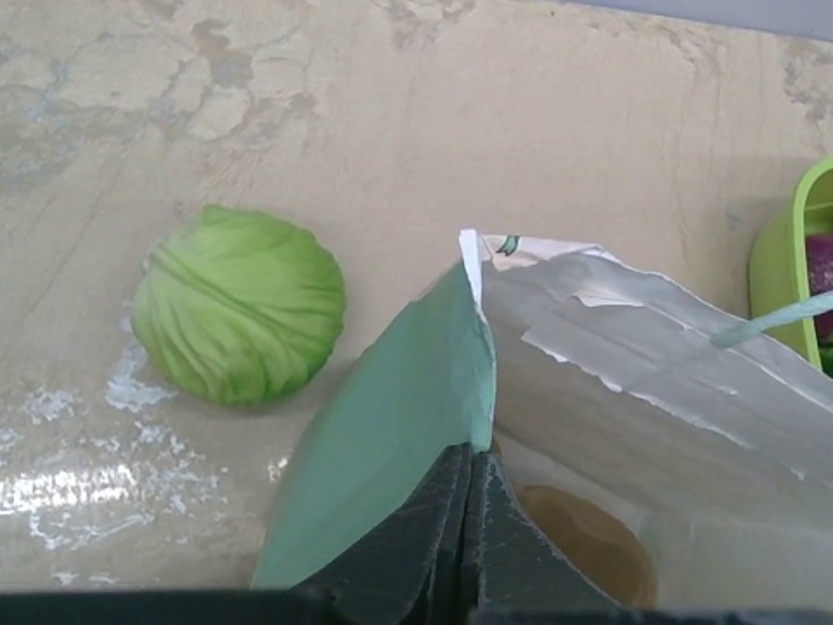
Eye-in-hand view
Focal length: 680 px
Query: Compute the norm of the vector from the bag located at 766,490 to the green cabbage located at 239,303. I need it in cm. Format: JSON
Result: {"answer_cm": 24.3}
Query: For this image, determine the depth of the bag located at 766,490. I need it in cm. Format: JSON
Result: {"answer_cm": 27.6}
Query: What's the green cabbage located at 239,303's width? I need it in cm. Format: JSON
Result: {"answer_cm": 9.2}
